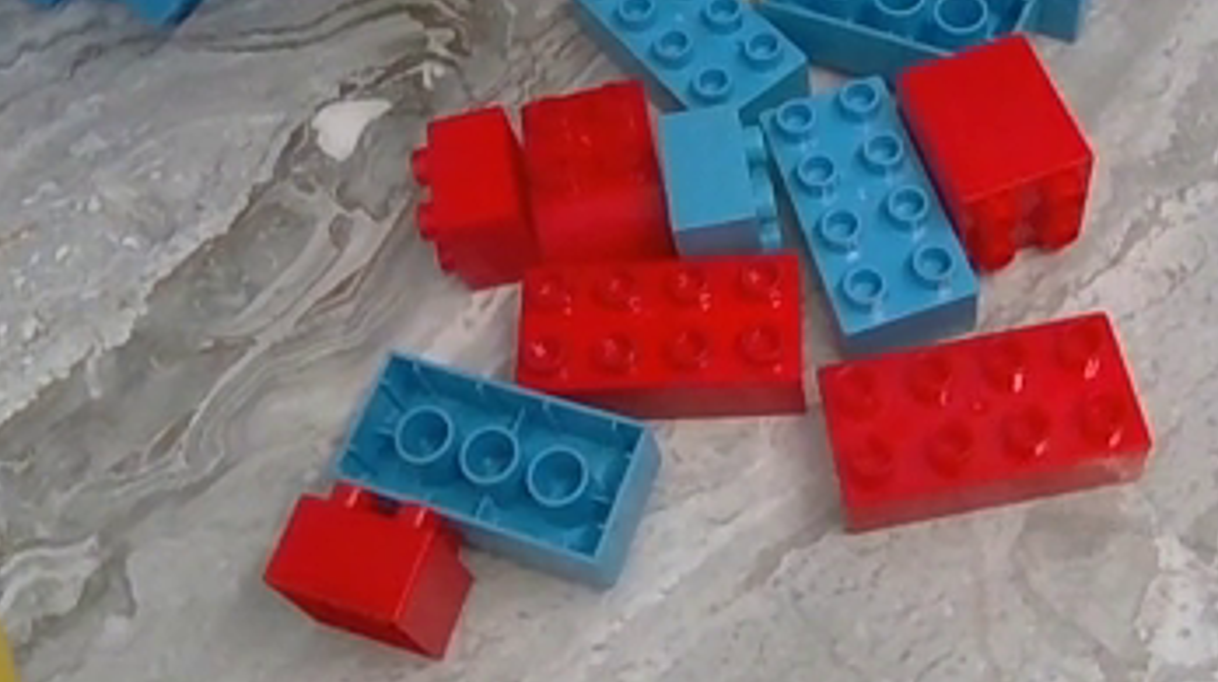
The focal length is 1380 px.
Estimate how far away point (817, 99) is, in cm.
33.4
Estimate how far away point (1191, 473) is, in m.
0.29
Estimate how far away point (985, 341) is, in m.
0.29
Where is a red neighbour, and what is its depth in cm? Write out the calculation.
Pixel: (1020, 414)
Endpoints: (834, 450), (1137, 393)
Size in pixels = sqrt((1137 - 834)**2 + (450 - 393)**2) = 308 px
Physical size ~ 6.3 cm
Depth = focal length * physical size / size in pixels = 1380 * 6.3 / 308 = 28.2 cm
